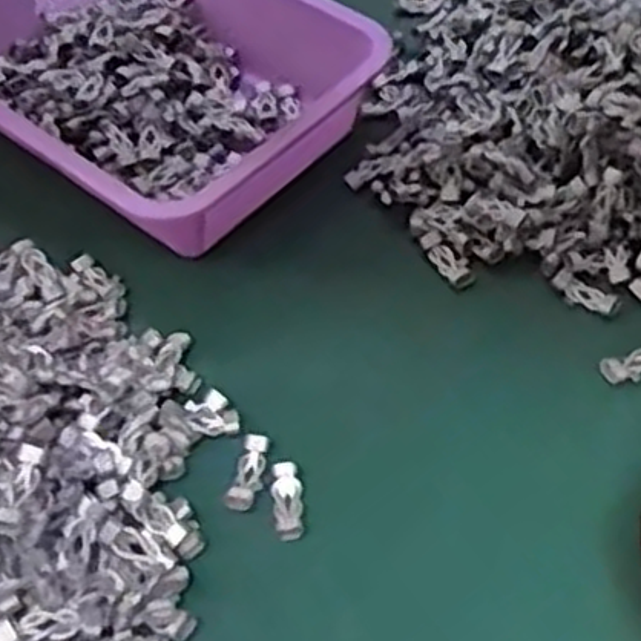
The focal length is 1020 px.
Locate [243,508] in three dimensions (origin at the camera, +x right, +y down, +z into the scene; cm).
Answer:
(-4.0, 9.9, 56.0)

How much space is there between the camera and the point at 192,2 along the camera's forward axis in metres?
0.771

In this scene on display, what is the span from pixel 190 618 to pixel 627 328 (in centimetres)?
29.7

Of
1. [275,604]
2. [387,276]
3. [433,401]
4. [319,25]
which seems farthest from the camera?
[319,25]

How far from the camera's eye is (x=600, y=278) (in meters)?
0.632

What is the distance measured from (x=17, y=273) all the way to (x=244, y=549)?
234 millimetres

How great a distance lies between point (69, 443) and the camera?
0.559m

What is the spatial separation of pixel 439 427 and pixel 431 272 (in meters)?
0.116

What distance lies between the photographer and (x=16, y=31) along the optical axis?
0.742 m

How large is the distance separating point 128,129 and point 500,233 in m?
0.268

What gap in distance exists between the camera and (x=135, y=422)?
0.582m

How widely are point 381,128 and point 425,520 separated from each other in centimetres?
30.1

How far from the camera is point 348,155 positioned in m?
0.713

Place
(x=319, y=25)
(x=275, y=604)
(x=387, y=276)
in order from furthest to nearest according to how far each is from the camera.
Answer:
(x=319, y=25) > (x=387, y=276) > (x=275, y=604)

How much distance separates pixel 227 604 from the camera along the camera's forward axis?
1.751 feet

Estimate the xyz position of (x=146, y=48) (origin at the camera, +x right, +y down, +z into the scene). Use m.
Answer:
(-0.127, -0.199, 0.745)

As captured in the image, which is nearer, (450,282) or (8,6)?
(450,282)

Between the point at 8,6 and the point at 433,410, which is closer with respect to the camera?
the point at 433,410

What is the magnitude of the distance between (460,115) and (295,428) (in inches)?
9.81

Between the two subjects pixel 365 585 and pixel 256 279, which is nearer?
pixel 365 585

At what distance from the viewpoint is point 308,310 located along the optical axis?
0.642m

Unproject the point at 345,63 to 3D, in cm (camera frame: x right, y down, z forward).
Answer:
(1.8, -18.4, 72.2)

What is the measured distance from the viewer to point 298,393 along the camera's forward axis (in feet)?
1.980
